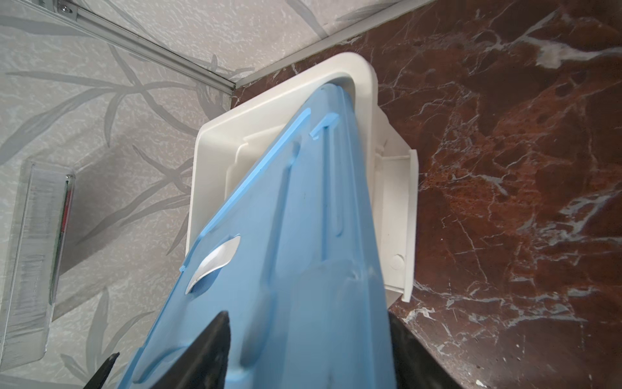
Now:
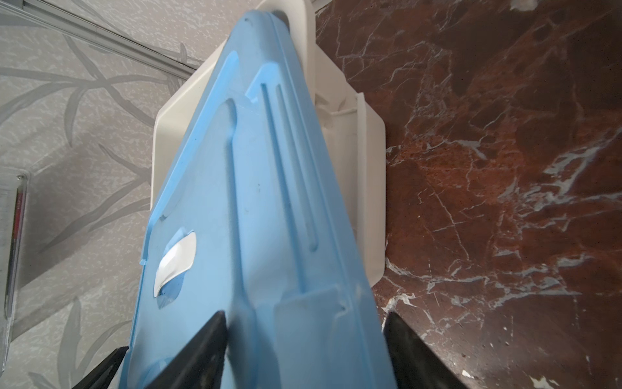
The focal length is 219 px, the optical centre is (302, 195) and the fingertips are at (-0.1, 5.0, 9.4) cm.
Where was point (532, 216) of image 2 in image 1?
[546, 249]
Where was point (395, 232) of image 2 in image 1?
[418, 251]
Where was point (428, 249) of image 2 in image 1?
[449, 269]
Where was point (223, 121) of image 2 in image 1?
[287, 153]
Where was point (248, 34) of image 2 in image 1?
[322, 96]
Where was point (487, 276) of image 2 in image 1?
[503, 298]
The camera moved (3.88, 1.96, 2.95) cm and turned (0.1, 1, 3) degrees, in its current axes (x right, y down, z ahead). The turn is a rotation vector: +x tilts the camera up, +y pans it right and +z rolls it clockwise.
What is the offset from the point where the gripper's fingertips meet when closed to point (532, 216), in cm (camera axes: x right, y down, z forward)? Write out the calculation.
Match in image 1: (546, 249)
Lens distortion: small, but non-square pixels can throw off triangulation
Estimated depth ~ 17.6 cm
Right of the camera = (x - centre x) * depth / focal length = (532 - 302) * 17.6 / 219 = 18.5 cm
Down from the camera = (y - centre y) * depth / focal length = (216 - 195) * 17.6 / 219 = 1.7 cm
From the fingertips = (right, down, depth) - fingertips = (18.5, 1.7, 17.6) - (-0.1, 5.0, 9.4) = (18.6, -3.3, 8.2) cm
Between the fingers? no
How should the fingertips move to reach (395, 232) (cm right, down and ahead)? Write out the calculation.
Match in image 1: (418, 251)
Lens distortion: small
Without the rotation = (418, 251) rotated by (-0.1, -1, -3) degrees = (416, 245)
Parallax in x = 416 - 395 = 21 px
Pixels from centre = 416 - 302 = 114 px
Depth = (focal length * move right - pixels from centre * move ahead) / parallax = (219 * 3.88 - 114 * 2.95) / 21 = (849.72 - 336.3) / 21 = 513.42 / 21 = 24.4 cm
Right of the camera ~ 10.4 cm
Down from the camera ~ 3.9 cm
From the fingertips = (right, down, depth) - fingertips = (10.4, 3.9, 24.4) - (-0.1, 5.0, 9.4) = (10.5, -1.1, 15.0) cm
Between the fingers? no
